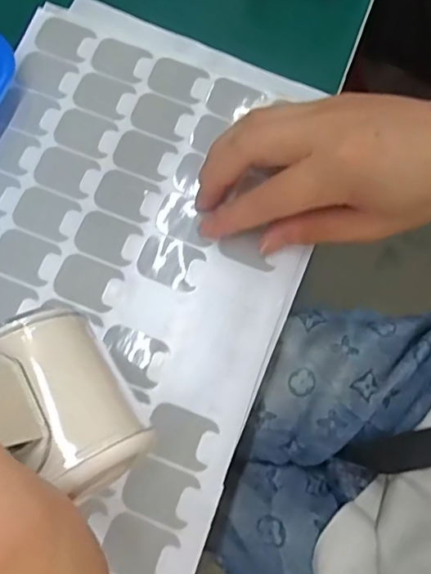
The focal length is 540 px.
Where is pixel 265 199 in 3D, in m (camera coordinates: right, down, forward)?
(0.025, -0.044, 0.267)

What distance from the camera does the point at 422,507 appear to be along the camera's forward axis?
377 millimetres

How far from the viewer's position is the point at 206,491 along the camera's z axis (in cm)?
26.9

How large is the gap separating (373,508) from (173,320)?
9.24 inches

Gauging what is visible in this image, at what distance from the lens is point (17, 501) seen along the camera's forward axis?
0.119 meters

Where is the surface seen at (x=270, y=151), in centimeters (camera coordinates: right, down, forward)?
(2.6, -6.5, 25.5)

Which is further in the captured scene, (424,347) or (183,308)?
(424,347)

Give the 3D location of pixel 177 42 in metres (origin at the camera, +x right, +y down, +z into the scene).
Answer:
(-0.023, -0.152, 0.320)

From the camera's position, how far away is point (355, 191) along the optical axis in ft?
0.815

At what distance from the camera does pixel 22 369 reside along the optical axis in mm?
174

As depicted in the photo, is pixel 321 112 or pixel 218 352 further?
pixel 218 352

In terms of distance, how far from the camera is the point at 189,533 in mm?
265

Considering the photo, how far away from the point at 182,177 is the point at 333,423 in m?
0.210

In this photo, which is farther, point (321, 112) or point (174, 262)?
point (174, 262)

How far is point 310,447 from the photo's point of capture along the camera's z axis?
41.3 cm

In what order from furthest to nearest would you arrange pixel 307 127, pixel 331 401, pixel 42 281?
pixel 331 401
pixel 42 281
pixel 307 127

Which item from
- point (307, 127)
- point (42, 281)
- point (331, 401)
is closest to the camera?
point (307, 127)

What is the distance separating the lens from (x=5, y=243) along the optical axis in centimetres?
28.8

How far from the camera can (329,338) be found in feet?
1.355

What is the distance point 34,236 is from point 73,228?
0.069 feet

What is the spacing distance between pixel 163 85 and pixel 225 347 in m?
0.157

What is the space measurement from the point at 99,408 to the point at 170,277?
4.62 inches

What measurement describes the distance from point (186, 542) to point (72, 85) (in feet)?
0.822
